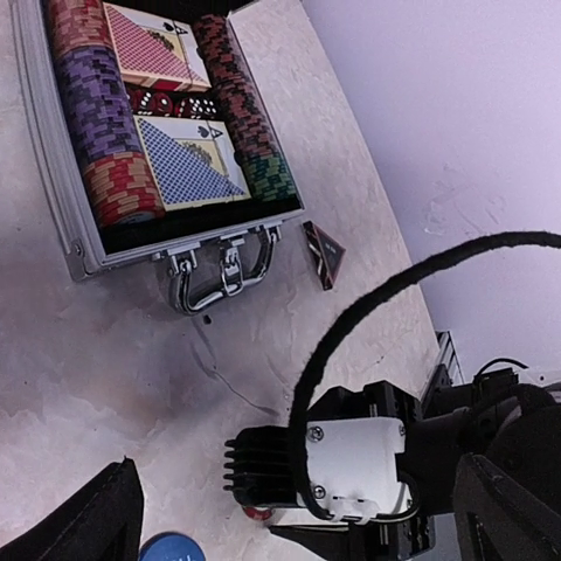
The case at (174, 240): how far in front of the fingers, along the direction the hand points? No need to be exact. about 14 cm
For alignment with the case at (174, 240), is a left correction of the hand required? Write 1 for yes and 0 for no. 1
